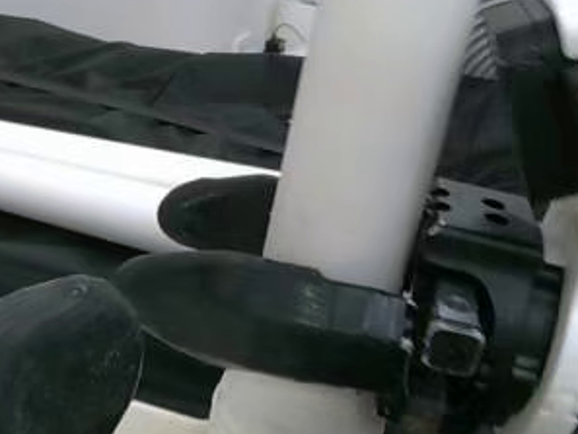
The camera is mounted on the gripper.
Q1. Which is nearest the camera out of the spot at pixel (x=185, y=115) and the spot at pixel (x=325, y=12)?
A1. spot at pixel (x=325, y=12)

Q2. The spot at pixel (x=368, y=178) — depth? Use inches. Leave out the unit.
A2. 7.0

Q3. depth of the spot at pixel (x=399, y=39)
Use inches. Leave out the unit.
A3. 6.7

Q4. How far from the camera would you say the spot at pixel (x=429, y=366) is? Use inches. Leave out the unit.
A4. 6.9

Q5. Depth estimate for the spot at pixel (x=425, y=220), please. Use inches. Leave out the unit.
A5. 7.6

Q6. The spot at pixel (x=290, y=324) is how far from the camera? Use inches. Leave out the unit.
A6. 6.6

Q7. What distance separates the spot at pixel (x=325, y=12) from the spot at pixel (x=290, y=324)? Use inches. Leave out the unit.
A7. 2.7

Q8. Work out how far the spot at pixel (x=399, y=39) is from the spot at pixel (x=368, y=178). Use inches. Leave out the unit.
A8. 1.2

